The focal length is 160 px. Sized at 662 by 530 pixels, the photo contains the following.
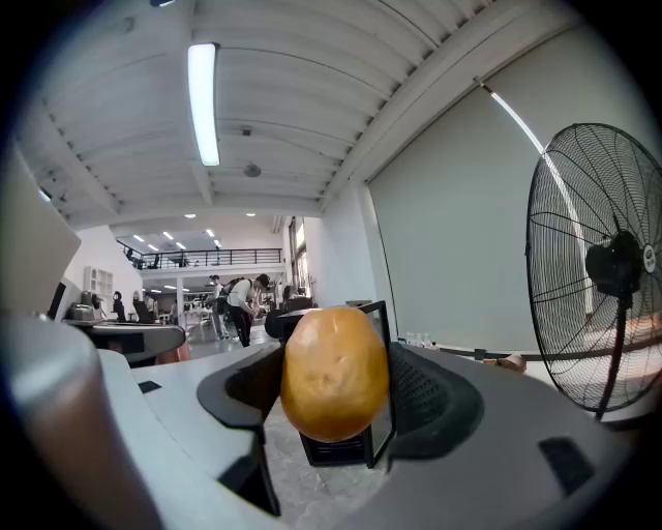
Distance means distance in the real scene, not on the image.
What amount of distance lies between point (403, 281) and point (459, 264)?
26.44 inches

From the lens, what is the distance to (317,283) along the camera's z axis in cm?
367.5

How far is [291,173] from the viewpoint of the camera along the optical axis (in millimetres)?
2258

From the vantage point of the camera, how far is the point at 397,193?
1.736 m

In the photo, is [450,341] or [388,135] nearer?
[450,341]

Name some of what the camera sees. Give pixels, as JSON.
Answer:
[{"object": "food", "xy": [335, 385]}]

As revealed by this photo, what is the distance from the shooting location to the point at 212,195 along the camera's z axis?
82.75 inches

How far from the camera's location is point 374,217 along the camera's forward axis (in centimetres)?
208.7

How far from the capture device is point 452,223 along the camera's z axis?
3.908 ft

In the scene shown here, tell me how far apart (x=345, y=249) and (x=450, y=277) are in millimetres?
1506

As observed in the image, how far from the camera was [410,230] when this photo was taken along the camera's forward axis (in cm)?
163.0

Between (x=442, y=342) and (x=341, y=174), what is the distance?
257.2 centimetres

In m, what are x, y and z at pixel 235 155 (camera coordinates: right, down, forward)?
(-1.325, -1.494, 1.660)

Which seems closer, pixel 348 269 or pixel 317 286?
pixel 348 269

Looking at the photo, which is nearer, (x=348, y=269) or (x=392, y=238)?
(x=392, y=238)

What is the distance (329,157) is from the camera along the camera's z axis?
2076 mm

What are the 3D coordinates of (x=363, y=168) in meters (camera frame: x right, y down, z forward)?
(0.431, -1.391, 1.997)

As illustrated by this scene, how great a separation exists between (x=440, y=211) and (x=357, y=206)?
1.107 metres
